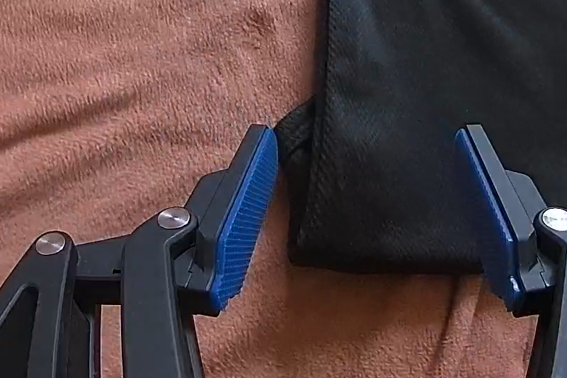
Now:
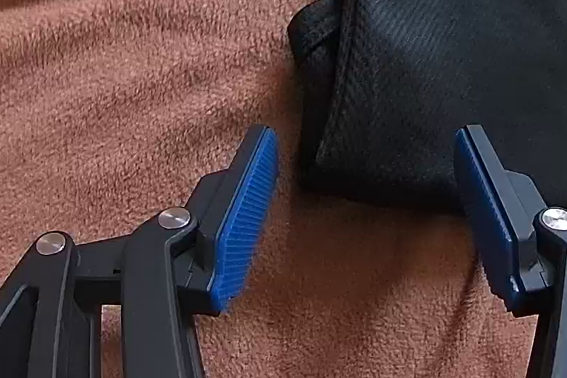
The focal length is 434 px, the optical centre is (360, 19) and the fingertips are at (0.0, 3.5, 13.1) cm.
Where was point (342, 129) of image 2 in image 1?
[316, 219]
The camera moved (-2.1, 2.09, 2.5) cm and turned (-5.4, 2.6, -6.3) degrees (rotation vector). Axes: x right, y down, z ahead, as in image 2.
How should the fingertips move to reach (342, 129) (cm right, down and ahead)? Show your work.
Same point in image 1: (316, 219)
Lens distortion: large, but it mostly cancels out here
With the camera's turn undone = (316, 219) rotated by (5.4, -2.6, 6.3) degrees = (279, 166)
Disparity in x = 279 - 342 = -63 px
Pixels from centre = 279 - 360 = -81 px
Depth = (focal length × move right - pixels from centre × move ahead) / disparity = (434 × (-2.1) - (-81) × 2.5) / (-63) = (-911.4 - (-202.5)) / (-63) = -708.9 / (-63) = 11.3 cm
Right of the camera = (x - centre x) × depth / focal length = (342 - 360) × 11.3 / 434 = -0.5 cm
Down from the camera = (y - centre y) × depth / focal length = (129 - 19) × 11.3 / 434 = 2.9 cm
Offset = (right, down, depth) - fingertips = (-0.5, 2.9, 11.3) - (0.0, 3.5, 13.1) = (-0.5, -0.6, -1.8) cm
Between the fingers? maybe
